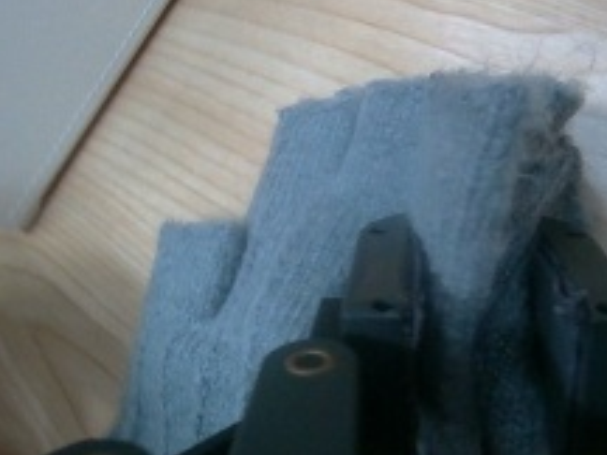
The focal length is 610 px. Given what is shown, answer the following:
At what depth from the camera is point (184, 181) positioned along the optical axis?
0.177 metres

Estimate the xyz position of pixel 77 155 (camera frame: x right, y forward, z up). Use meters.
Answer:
(-0.070, 0.208, 0.022)

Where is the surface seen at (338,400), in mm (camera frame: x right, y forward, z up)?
(4, 63, -18)

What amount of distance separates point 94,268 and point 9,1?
0.075 meters

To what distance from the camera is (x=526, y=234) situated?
0.088 m

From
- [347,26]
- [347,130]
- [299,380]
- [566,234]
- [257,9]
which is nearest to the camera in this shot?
[299,380]

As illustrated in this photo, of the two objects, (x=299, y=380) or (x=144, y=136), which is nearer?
(x=299, y=380)

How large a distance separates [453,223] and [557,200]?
0.024m

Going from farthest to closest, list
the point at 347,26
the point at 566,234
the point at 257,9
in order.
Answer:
the point at 257,9 > the point at 347,26 > the point at 566,234

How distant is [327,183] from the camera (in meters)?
0.123

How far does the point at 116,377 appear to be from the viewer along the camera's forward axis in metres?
0.165

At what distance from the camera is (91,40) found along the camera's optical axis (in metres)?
0.198

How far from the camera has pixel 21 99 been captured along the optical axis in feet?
0.632

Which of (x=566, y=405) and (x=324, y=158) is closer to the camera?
(x=566, y=405)

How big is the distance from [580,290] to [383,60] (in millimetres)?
95

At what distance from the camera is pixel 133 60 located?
0.691 ft

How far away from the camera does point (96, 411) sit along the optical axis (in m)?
0.165

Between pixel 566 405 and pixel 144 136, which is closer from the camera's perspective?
pixel 566 405

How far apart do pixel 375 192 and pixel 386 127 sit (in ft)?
0.045

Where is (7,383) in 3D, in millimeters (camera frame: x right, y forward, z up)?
(-82, 188, -44)

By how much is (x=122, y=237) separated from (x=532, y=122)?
12.7 cm

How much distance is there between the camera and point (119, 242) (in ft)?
0.600

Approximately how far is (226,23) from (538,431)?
15.3cm
